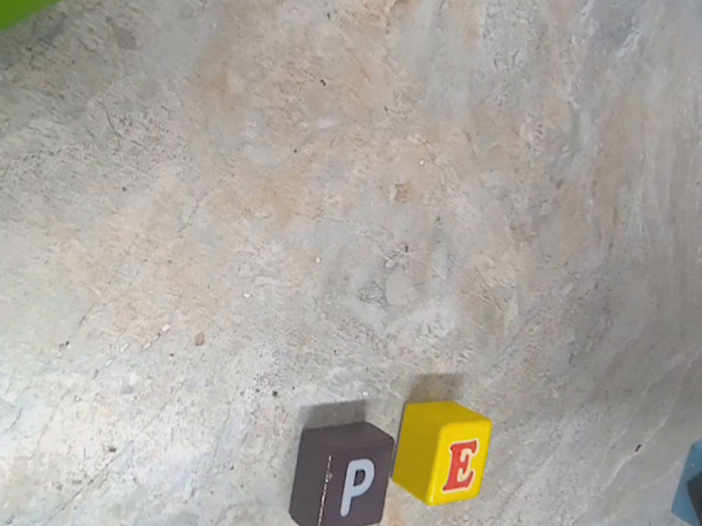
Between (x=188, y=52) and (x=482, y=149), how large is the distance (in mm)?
126

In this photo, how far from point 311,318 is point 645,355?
9.00 inches

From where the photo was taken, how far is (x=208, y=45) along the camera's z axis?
0.17 metres

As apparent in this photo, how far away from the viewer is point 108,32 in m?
0.15

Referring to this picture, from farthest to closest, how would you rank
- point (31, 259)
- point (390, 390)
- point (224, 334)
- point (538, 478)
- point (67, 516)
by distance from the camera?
point (538, 478) > point (390, 390) > point (224, 334) > point (67, 516) > point (31, 259)

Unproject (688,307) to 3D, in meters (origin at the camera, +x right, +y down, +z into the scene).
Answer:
(0.179, 0.022, 0.401)

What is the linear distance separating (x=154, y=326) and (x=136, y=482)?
0.139ft

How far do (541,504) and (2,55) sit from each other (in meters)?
0.30

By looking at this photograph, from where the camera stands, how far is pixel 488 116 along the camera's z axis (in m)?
0.26

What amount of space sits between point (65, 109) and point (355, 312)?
0.382 feet

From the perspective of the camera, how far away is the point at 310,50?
19.6 cm

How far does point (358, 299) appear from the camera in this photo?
232mm

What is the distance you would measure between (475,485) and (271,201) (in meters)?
0.13

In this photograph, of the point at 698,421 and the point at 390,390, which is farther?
the point at 698,421

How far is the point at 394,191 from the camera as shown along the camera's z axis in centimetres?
23.3

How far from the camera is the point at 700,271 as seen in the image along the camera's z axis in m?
0.40

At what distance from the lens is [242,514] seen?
21.7 centimetres

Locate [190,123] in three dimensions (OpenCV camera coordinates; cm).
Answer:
(-4.4, -3.5, 17.5)

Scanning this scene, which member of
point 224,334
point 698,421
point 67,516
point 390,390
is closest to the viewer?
point 67,516

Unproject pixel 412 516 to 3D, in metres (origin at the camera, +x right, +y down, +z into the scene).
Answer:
(0.021, 0.092, 0.276)

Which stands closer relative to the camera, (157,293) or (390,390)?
(157,293)

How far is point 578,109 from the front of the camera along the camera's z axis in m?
0.29
